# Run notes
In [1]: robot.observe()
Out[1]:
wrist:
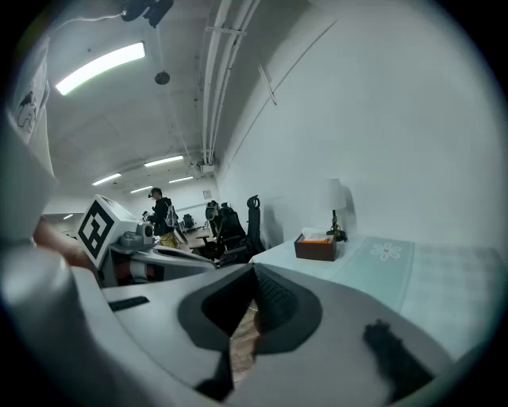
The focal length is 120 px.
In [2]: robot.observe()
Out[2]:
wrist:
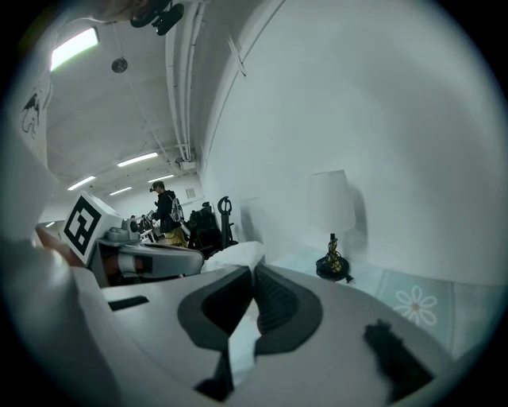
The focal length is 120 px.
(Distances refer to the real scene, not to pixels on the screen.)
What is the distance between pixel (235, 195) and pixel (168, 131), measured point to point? Looks like 3.17 m.
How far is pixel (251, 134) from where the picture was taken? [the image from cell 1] Roughly 1.65 m.
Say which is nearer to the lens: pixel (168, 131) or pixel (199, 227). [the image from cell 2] Pixel (199, 227).
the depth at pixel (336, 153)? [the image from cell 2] Maybe 0.38 m.
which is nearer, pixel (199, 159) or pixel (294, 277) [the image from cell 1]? Going with pixel (294, 277).
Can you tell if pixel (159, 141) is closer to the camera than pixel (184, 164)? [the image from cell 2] yes
